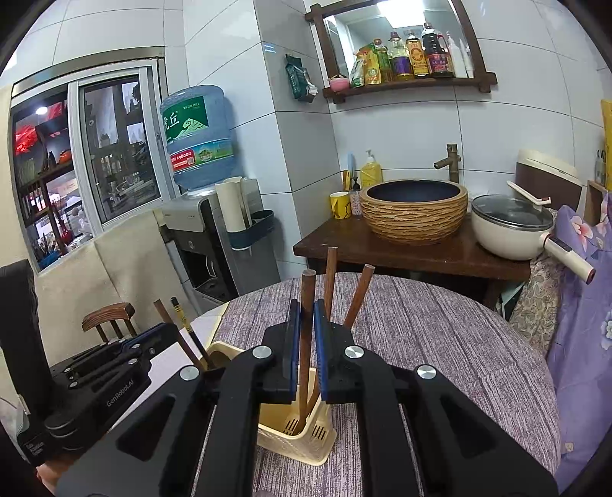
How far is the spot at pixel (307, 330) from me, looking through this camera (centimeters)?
12 cm from the camera.
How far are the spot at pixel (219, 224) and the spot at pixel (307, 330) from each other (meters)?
I get 0.71 m.
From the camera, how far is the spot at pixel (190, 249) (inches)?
I'd say 33 in.
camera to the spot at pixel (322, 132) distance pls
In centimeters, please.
Roughly 95 cm.
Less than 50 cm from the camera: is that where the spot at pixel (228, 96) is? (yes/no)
no
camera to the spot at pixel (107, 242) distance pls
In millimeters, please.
The camera is 676 mm from the spot at pixel (107, 242).
